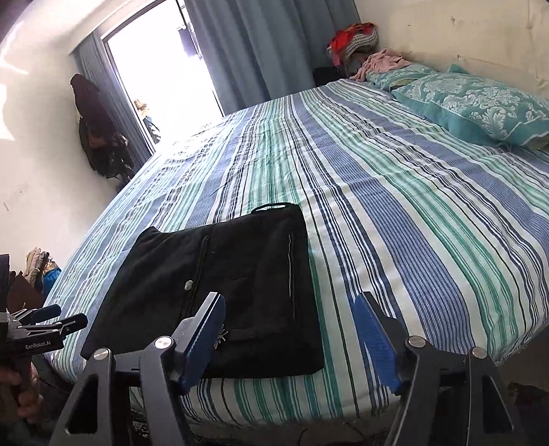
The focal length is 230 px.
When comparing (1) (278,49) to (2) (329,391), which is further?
(1) (278,49)

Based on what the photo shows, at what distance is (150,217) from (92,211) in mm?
2122

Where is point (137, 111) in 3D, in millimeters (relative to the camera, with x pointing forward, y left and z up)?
(2401, 1802, 1477)

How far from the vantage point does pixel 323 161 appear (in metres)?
0.504

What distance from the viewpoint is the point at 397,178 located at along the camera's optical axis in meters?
0.353

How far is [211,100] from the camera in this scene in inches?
103.01

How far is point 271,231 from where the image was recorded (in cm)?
24.6

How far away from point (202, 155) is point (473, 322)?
96.3cm

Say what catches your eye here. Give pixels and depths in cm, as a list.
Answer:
- pants (228,289): 20.9 cm

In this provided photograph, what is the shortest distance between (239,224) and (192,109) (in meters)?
3.160

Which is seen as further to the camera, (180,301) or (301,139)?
(301,139)

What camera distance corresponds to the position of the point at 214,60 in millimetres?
1895

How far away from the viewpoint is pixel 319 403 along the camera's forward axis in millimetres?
154

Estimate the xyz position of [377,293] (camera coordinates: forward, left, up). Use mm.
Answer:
(203, -100, -69)

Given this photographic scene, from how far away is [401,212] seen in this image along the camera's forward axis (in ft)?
0.923

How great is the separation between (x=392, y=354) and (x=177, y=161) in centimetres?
108.0

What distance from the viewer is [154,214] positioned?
1.918 ft

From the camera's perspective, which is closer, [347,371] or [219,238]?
[347,371]
